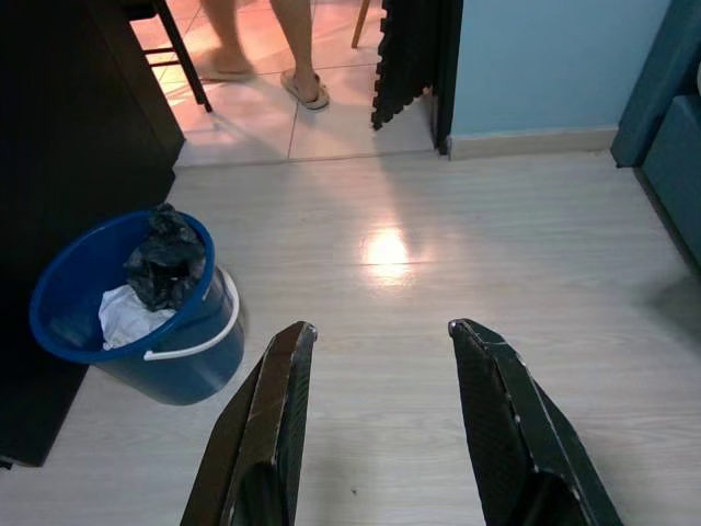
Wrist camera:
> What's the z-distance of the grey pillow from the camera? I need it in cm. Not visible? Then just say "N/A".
N/A
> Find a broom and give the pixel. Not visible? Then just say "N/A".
N/A
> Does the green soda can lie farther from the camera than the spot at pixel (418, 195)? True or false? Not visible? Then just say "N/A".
N/A
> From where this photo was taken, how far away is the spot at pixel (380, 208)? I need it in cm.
111.9 centimetres
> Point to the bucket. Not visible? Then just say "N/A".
(133, 318)
